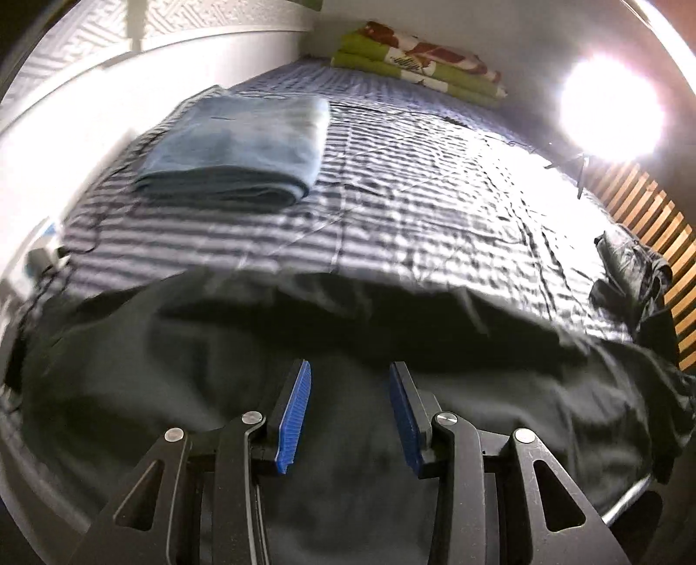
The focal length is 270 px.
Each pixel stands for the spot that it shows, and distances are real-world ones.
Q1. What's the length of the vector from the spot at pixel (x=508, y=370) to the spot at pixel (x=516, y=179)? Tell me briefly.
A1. About 48.0 cm.

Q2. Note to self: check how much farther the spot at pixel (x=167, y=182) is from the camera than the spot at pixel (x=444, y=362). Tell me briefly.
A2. Just about 6.2 cm.

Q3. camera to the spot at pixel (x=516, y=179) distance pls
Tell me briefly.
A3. 46.4 cm or so.

